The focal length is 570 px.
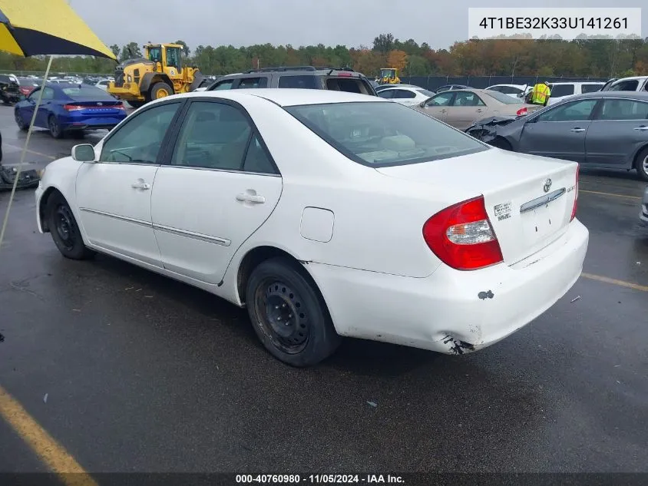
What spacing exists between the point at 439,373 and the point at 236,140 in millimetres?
1933

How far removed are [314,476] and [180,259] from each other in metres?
1.93

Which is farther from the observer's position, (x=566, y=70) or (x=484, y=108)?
(x=566, y=70)

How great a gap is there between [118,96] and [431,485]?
2504 cm

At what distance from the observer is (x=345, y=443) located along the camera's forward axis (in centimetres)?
276

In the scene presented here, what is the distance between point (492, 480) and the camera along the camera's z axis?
8.25 ft

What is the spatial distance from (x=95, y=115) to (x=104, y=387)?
13493 mm

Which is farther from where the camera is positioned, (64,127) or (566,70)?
(566,70)

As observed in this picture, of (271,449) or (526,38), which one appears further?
(526,38)

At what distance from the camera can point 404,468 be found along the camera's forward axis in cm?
259

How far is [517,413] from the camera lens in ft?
9.84

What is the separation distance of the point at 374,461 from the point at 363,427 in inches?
10.5

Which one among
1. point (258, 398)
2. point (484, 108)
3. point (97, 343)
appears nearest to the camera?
point (258, 398)

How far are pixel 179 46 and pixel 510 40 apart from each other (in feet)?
170

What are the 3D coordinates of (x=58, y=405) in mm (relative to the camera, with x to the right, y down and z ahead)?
(-1427, 876, 3065)

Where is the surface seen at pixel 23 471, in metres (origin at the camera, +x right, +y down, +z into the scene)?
(-1.36, 1.04, 2.59)

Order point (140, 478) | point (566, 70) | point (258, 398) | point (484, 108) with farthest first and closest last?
point (566, 70) > point (484, 108) > point (258, 398) > point (140, 478)

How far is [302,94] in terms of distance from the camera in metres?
4.01

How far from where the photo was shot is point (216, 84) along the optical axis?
36.9 ft

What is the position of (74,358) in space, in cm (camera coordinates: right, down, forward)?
(-157, 72, 357)

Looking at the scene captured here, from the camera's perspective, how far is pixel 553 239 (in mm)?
3278

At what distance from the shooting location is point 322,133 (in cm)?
333

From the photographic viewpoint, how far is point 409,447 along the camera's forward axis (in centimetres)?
274
